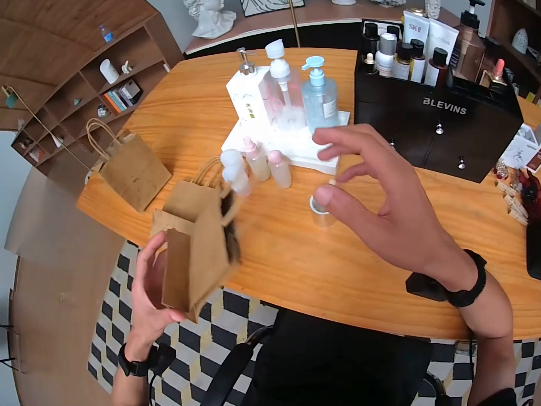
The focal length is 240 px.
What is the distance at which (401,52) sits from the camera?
24.8 cm

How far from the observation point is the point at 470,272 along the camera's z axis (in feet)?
0.532

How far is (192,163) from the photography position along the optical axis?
52.0 cm

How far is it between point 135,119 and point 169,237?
2.256 feet

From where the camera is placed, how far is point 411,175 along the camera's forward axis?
15.1cm

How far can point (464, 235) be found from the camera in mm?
310

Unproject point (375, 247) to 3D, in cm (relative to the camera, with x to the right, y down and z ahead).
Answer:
(8.1, 3.4, 16.7)

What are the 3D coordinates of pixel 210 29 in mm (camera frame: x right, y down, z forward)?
(-534, -1490, 1576)

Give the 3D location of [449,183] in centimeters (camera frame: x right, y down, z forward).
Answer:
(35.8, -3.8, 37.1)

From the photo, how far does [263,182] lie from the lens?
0.467 m

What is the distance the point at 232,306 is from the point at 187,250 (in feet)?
2.951

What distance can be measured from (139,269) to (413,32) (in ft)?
1.718

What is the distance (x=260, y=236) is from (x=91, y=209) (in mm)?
542

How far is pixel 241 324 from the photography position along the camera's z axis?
102.7cm

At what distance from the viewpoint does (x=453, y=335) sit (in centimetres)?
24.5

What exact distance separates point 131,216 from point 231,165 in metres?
0.308

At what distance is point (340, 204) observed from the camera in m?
0.171

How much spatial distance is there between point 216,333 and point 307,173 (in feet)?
3.282
